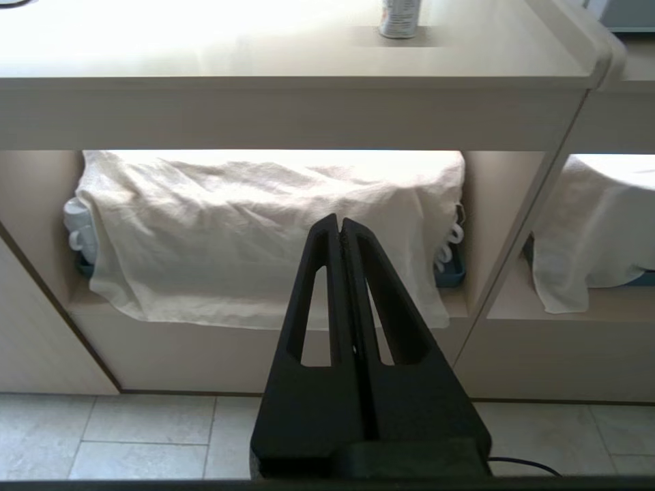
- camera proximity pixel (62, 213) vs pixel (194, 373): pixel (62, 213)
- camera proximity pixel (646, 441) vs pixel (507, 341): pixel (507, 341)
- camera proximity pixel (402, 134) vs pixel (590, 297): pixel (402, 134)
